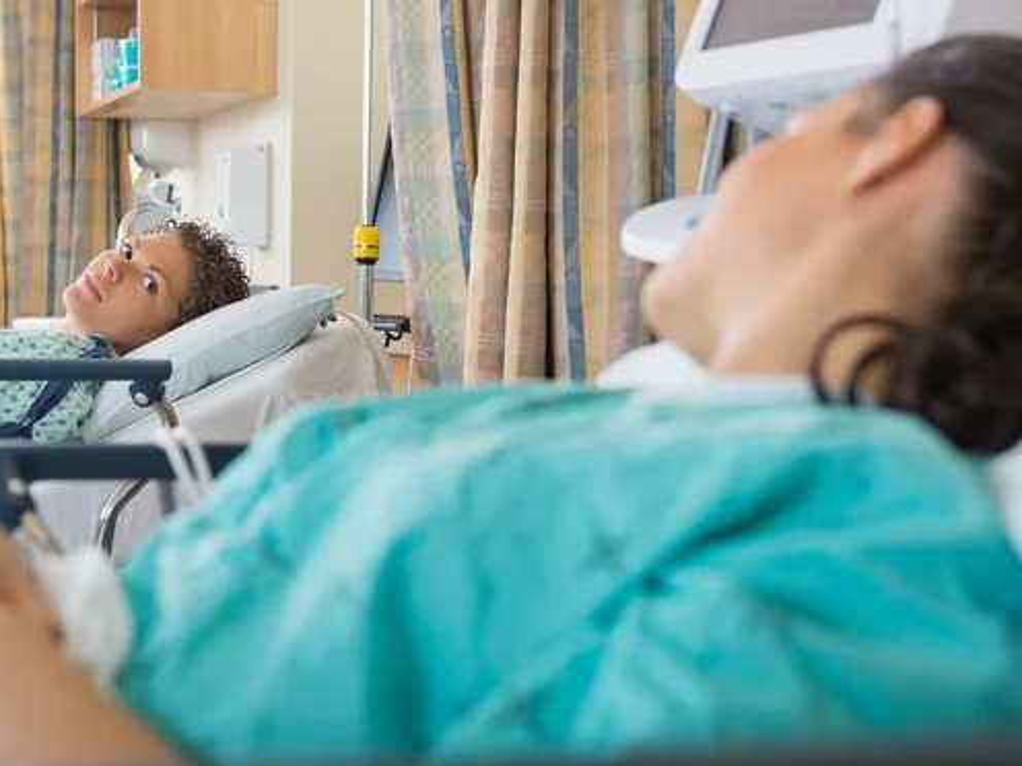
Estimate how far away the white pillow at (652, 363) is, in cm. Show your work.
Opposite edges: (597, 376), (709, 375)
Physical size ≈ 10.6 cm
Size in pixels = √((709 − 597)² + (376 − 375)²) = 112 px
Focal length ≈ 1380 px
Distance from the camera = focal length × physical size ÷ size in pixels = 1380 × 10.6 ÷ 112 = 130.6 cm
